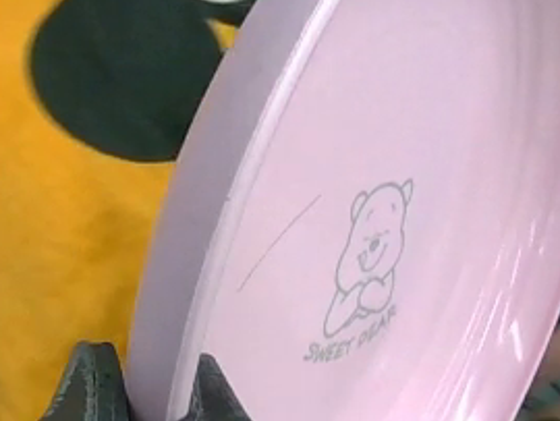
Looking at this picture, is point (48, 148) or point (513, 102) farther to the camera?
point (48, 148)

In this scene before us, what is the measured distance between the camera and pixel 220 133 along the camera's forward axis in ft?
0.359

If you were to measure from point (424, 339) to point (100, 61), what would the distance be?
32.7 centimetres

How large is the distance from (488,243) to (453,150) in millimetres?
42

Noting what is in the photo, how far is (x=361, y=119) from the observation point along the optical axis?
0.603ft

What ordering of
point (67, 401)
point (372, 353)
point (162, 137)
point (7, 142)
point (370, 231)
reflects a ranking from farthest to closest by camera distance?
point (162, 137) → point (7, 142) → point (372, 353) → point (370, 231) → point (67, 401)

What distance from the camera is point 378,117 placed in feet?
0.622

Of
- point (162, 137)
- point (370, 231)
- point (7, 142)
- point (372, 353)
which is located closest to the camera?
point (370, 231)

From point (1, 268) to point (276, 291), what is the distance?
0.324 m

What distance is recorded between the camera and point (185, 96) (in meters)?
0.522

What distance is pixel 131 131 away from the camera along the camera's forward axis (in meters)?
0.494

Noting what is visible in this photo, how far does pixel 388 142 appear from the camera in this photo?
0.646 ft

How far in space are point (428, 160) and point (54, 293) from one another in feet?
0.994

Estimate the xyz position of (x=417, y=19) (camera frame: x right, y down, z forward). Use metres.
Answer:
(0.030, -0.042, 0.190)

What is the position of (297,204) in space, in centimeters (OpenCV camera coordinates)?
(0.3, -0.1, 17.3)

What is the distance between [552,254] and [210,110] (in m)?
0.179

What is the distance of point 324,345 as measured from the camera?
200 mm

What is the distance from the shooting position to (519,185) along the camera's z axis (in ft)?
0.834

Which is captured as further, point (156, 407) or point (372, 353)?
point (372, 353)

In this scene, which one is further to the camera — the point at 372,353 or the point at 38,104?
the point at 38,104

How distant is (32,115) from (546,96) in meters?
0.324

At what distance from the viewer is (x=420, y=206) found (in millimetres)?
221

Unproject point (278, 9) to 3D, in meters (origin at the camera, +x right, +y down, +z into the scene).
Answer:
(0.000, -0.027, 0.113)
